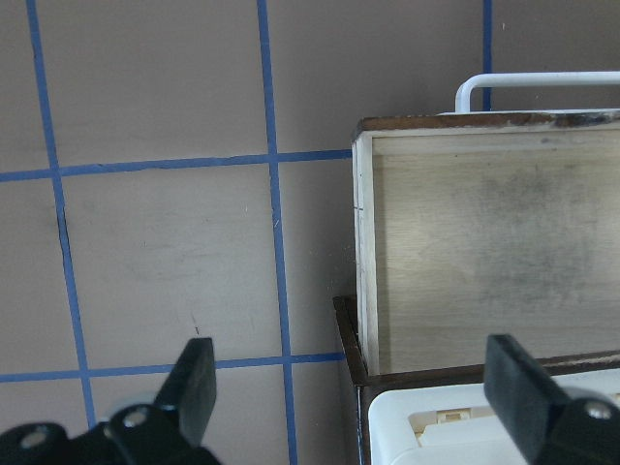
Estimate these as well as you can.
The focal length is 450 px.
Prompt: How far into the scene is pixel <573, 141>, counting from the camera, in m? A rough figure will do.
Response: 0.36 meters

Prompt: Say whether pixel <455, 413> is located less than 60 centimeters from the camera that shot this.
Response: yes

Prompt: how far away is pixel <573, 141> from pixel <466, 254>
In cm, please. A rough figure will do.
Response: 12 centimeters

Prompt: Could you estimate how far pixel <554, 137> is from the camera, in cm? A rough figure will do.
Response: 35 centimeters

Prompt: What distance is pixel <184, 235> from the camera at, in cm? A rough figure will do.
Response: 51 centimeters

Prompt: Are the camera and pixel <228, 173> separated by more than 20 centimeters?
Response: yes

